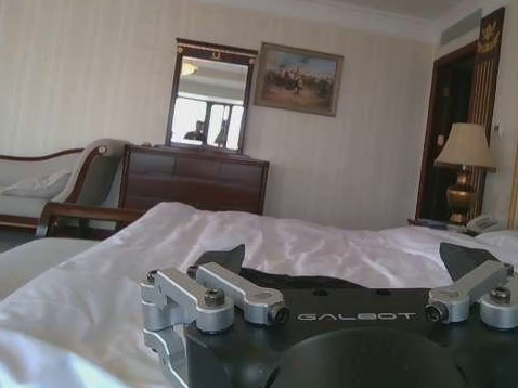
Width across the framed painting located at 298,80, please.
Looks like 79.1cm.
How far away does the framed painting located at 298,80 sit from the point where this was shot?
Looks like 410.8cm.
